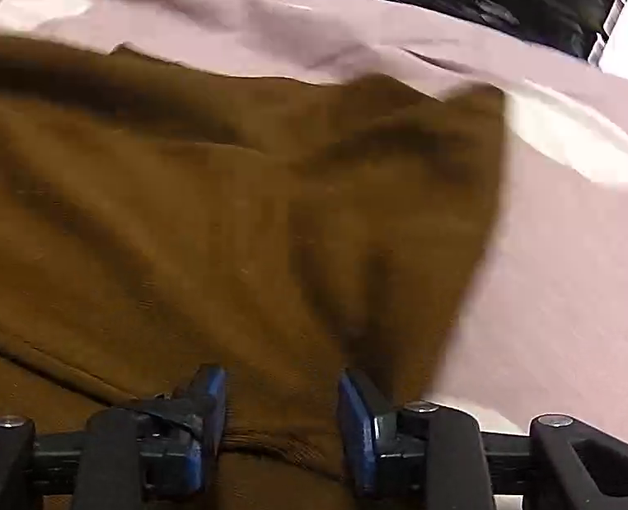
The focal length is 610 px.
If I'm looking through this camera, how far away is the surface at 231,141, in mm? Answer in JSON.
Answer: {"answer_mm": 248}
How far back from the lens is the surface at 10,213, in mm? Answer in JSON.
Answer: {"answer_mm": 194}
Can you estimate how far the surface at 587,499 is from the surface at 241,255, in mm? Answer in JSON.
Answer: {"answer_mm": 147}
